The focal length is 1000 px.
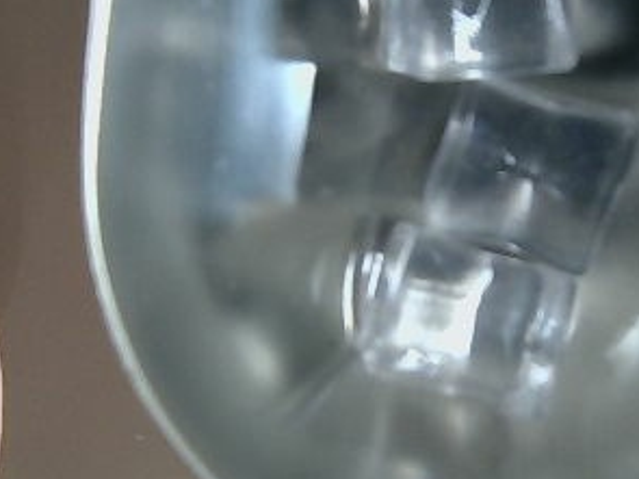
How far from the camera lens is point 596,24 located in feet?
0.586

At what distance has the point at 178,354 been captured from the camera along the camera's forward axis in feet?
0.497

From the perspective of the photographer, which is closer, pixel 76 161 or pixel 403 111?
pixel 403 111

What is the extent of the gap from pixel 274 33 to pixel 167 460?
23.7cm

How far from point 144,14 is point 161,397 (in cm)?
5.9

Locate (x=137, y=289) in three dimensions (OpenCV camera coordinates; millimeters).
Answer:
(-27, 7, 152)

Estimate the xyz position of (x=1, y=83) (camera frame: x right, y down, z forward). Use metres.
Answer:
(-0.097, -0.048, 0.327)

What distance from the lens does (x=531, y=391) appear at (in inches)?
6.48

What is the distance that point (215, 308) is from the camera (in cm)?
16.0

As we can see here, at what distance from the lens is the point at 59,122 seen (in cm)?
33.0

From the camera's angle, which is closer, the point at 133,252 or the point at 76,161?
the point at 133,252

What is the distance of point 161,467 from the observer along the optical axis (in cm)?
37.4

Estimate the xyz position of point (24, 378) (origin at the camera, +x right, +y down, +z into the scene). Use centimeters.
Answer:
(-10.2, 4.9, 36.3)

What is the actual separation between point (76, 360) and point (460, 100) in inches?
8.90

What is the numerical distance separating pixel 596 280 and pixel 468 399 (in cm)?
3.3

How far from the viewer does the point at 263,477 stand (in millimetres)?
143

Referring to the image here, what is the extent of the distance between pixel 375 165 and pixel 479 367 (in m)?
0.039

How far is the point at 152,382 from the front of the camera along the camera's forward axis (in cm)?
14.6

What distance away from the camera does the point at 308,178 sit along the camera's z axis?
172mm

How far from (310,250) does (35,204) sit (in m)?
0.194
